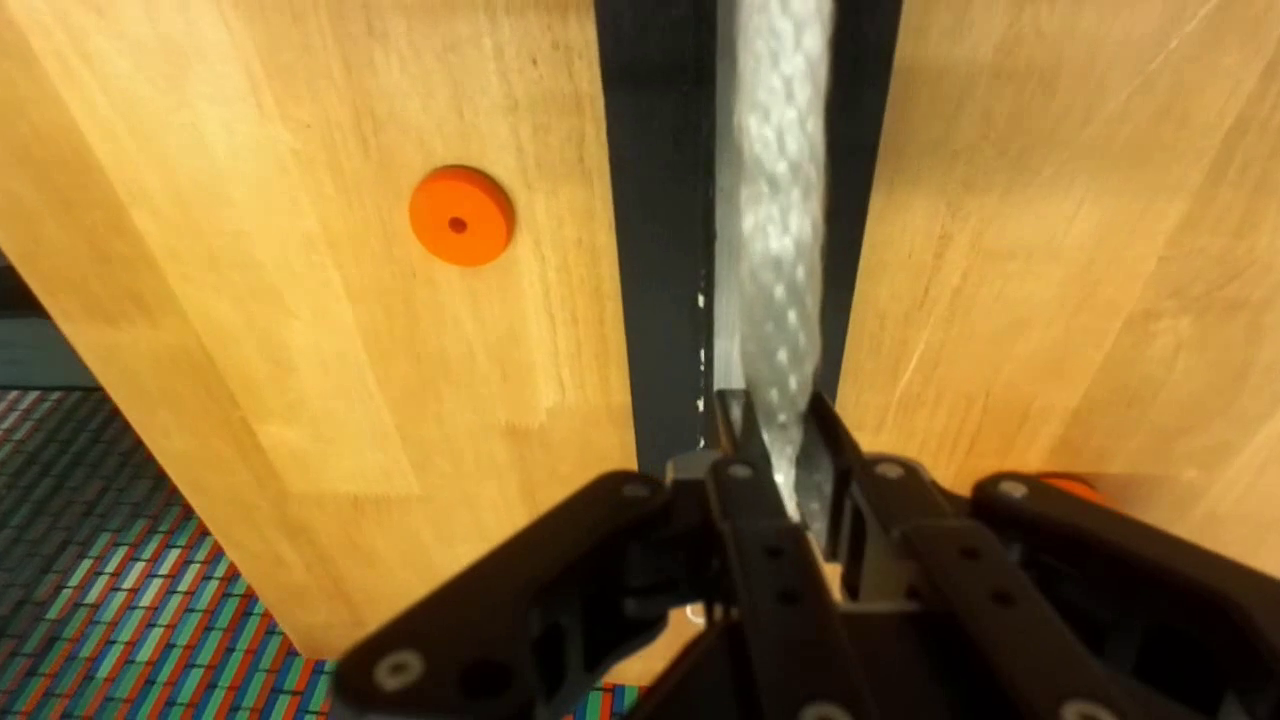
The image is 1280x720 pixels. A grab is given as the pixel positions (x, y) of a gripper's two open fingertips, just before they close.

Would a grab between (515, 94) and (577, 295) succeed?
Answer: No

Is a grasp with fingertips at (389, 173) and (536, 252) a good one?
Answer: Yes

